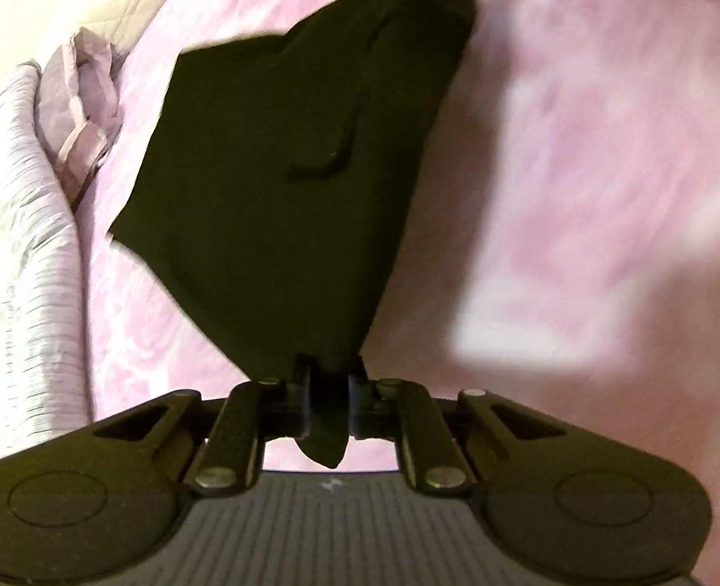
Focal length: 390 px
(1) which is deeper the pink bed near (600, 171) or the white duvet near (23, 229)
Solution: The white duvet
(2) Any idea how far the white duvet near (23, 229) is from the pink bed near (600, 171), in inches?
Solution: 30.5 in
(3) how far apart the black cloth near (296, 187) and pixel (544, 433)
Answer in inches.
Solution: 7.5 in
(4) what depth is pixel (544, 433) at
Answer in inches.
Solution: 3.1 in
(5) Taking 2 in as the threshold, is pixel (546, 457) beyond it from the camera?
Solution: Yes
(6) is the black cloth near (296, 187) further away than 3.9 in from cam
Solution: Yes
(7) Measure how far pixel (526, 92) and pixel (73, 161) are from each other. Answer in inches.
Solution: 30.8 in
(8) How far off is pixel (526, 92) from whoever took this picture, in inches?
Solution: 6.8 in
